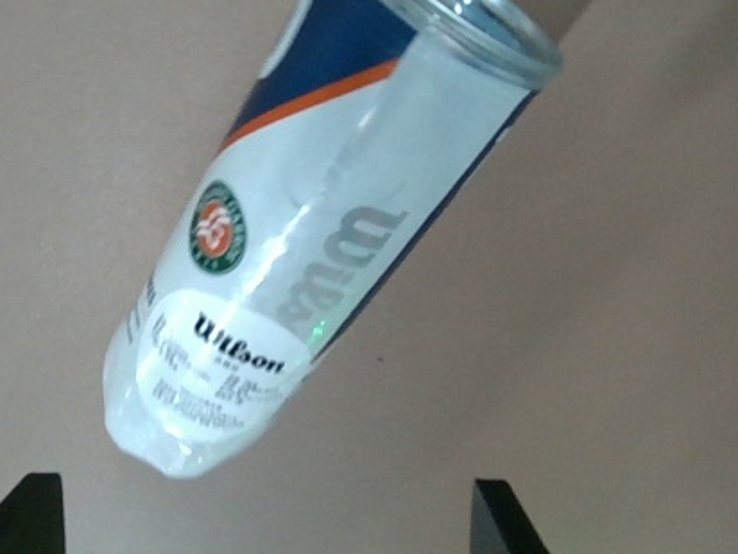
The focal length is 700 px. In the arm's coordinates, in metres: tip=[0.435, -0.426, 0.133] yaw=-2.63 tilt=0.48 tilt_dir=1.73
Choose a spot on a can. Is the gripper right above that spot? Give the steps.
Can: at (325, 194)
Spot straight below the gripper: (318, 333)
Gap right in the picture ≈ 0.003 m
Gap up in the picture ≈ 0.053 m
Picture right, in the arm's axes = (cos(yaw), sin(yaw)) = (cos(-2.63), sin(-2.63)) = (-0.872, -0.490)
Picture up, in the arm's axes = (-sin(yaw), cos(yaw)) = (0.490, -0.872)
Move = gap right × picture right + gap up × picture up = 0.003 × (-0.872, -0.490) + 0.053 × (0.490, -0.872) = (0.023, -0.048) m
Goal = tip + move = (0.435, -0.426) + (0.023, -0.048) = (0.458, -0.474) m
Length of the move = √(0.023² + (-0.048)²) = 0.053 m
Lined up (within 0.02 m)? 0.053 ≥ 0.02, so no
